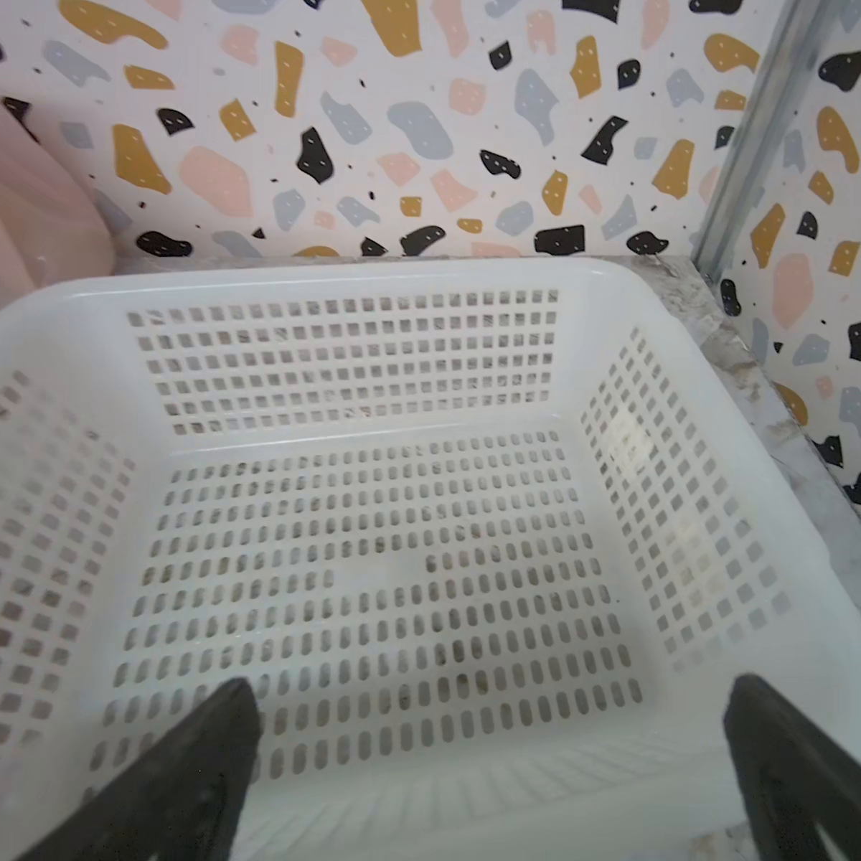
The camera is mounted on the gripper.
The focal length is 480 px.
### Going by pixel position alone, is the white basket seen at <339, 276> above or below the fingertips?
Above

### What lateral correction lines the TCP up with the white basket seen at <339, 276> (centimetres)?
Left 9.2 cm

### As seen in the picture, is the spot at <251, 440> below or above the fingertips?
Above

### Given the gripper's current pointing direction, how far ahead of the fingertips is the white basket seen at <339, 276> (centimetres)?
About 21.9 cm

